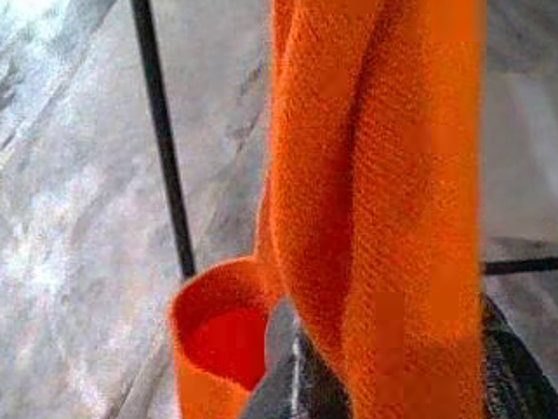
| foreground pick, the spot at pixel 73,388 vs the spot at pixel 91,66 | spot at pixel 73,388 |
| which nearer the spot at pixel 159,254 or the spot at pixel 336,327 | spot at pixel 336,327 |
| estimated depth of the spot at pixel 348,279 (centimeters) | 6 |
